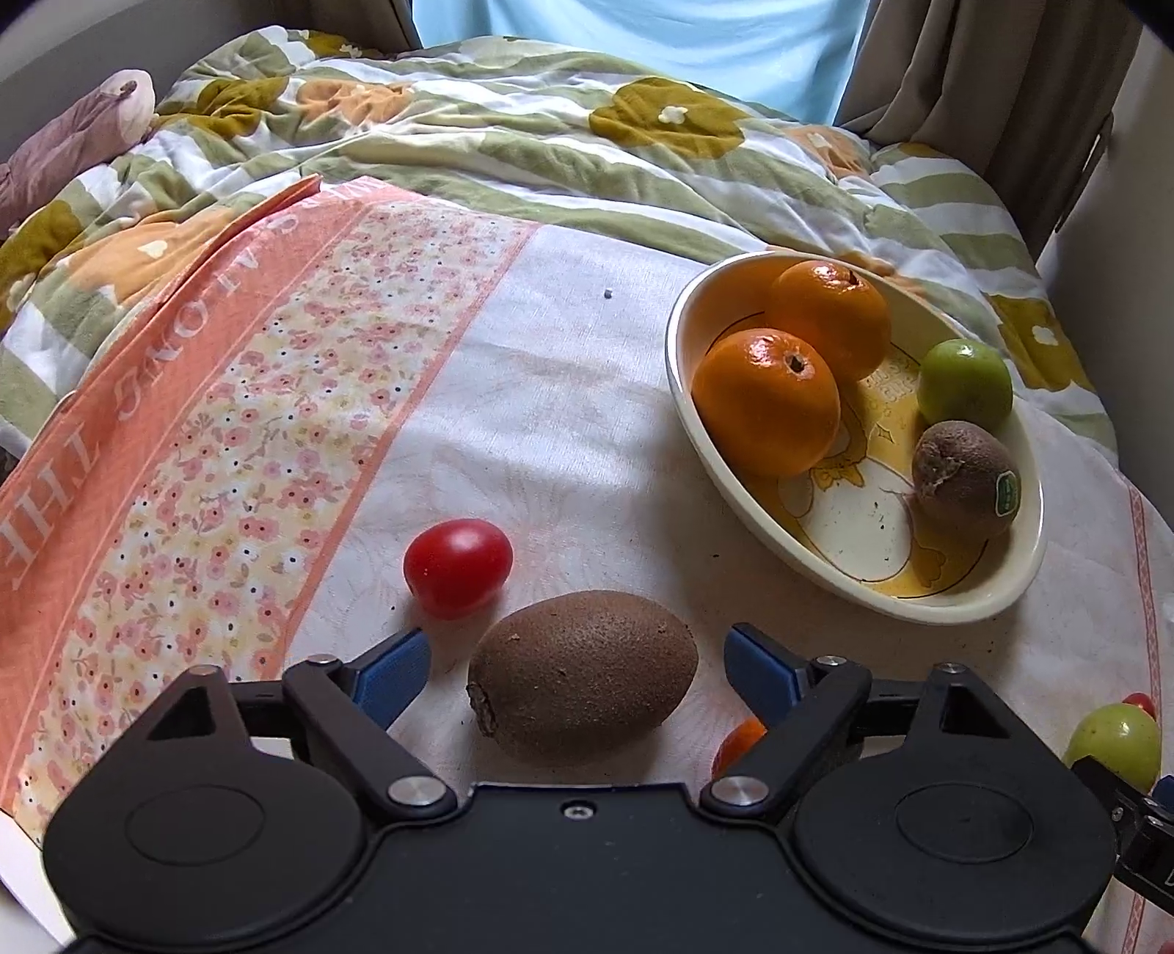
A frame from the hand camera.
The red tomato located at column 458, row 564 vs the kiwi located at column 572, row 677: smaller in real life is the red tomato.
Moving the bowl located at column 841, row 521 over to the red tomato located at column 458, row 564 requires a horizontal shift in the frame to the left.
Since the bowl located at column 841, row 521 won't move, the kiwi located at column 572, row 677 must go to the right in the image to meet it.
